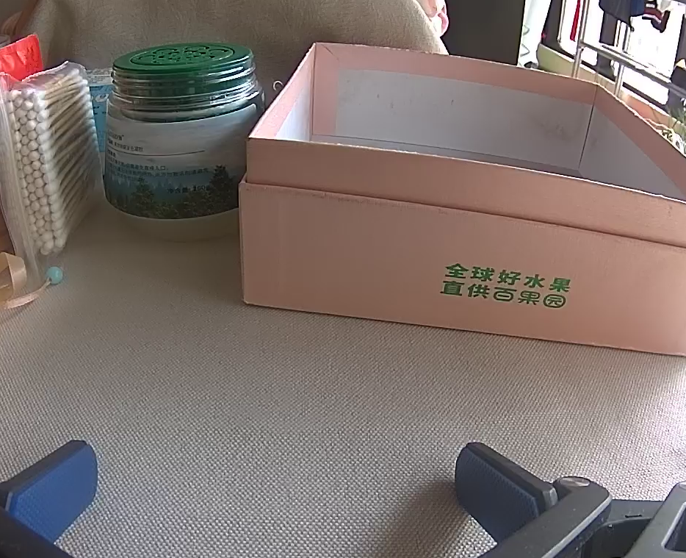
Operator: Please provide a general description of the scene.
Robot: An open box with green Chinese lettering stands on a fabric-covered surface, beside a green-lidded jar and a clear bag of cotton swabs. Two gripper fingers are visible at the lower edge of the view. A bright area with a metal rack appears in the background at the upper right.
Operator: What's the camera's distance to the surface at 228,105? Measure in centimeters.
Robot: 22.2 cm.
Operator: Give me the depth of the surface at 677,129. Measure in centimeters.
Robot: 190.2 cm.
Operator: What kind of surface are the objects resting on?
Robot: The objects rest on a surface covered with beige woven fabric.
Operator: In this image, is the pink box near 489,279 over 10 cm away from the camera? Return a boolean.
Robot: True
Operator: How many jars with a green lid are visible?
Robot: One jar.
